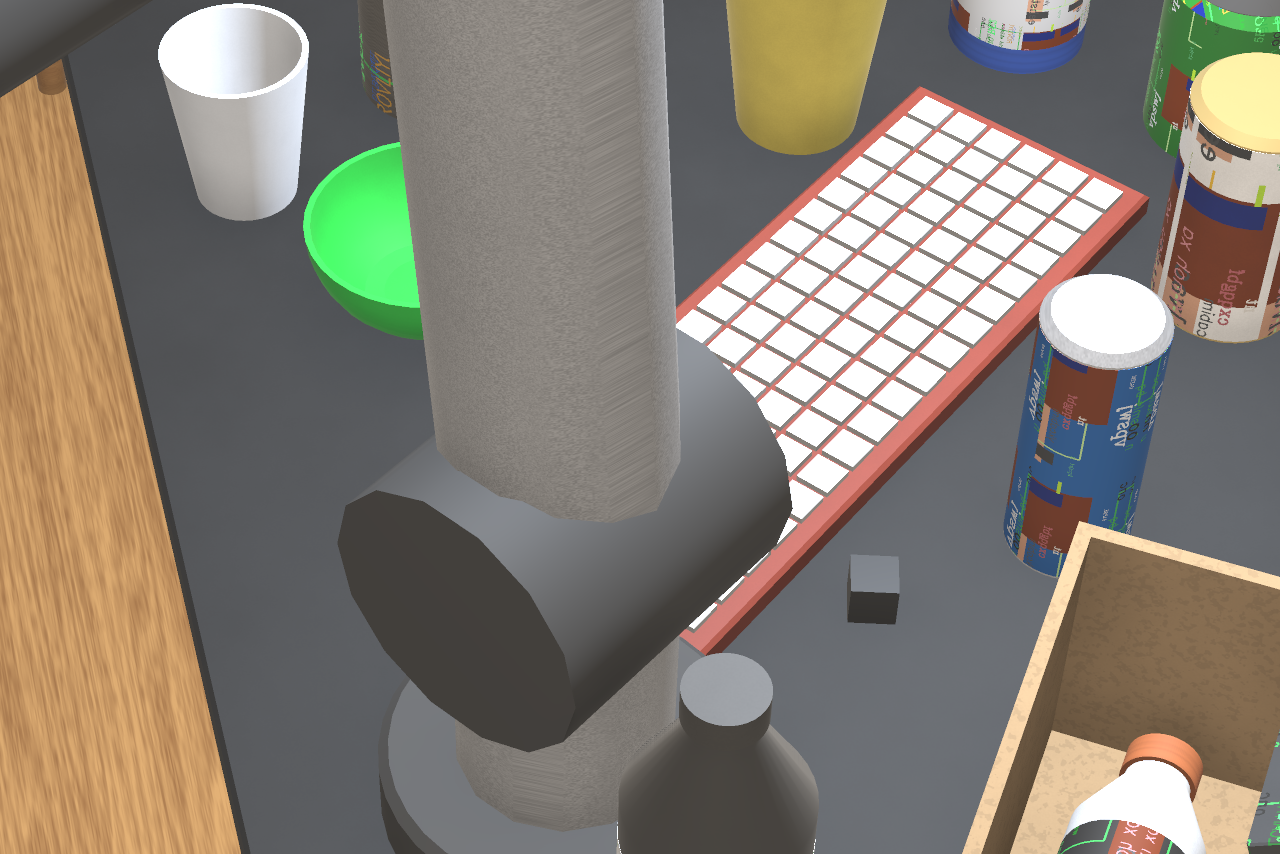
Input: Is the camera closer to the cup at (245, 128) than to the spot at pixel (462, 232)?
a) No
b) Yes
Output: a
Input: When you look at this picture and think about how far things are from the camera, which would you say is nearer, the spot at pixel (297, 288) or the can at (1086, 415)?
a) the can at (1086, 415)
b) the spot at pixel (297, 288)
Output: a
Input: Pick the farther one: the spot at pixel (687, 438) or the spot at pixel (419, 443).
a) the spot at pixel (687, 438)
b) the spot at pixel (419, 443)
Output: b
